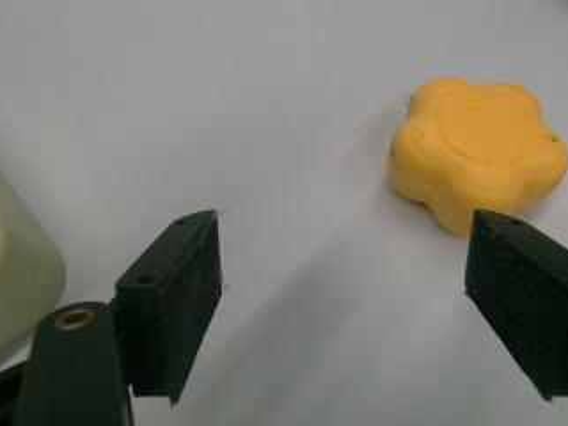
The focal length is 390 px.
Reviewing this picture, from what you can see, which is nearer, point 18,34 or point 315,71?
point 315,71

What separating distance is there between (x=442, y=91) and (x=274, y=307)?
0.106 meters

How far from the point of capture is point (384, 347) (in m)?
0.135

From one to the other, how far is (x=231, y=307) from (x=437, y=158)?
0.305 ft

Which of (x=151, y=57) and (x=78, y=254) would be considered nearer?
(x=78, y=254)

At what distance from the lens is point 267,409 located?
0.128 meters

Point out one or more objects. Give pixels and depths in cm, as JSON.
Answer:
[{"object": "yellow flower-shaped soap", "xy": [480, 149], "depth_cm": 13.3}]

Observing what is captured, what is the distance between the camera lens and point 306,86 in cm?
19.9

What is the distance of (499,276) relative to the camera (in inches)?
3.29

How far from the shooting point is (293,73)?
0.668ft

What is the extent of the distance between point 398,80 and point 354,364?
0.143 metres

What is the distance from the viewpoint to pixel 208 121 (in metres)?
0.190

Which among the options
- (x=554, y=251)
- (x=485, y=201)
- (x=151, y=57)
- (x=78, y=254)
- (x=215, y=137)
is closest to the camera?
(x=554, y=251)

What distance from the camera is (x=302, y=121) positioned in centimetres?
18.7

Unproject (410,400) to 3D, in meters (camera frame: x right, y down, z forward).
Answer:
(0.043, 0.063, 0.126)

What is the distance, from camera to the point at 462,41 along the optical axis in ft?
0.695

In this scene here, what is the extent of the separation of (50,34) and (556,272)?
26.8cm

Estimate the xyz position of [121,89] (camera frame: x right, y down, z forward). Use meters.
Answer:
(-0.084, -0.064, 0.203)
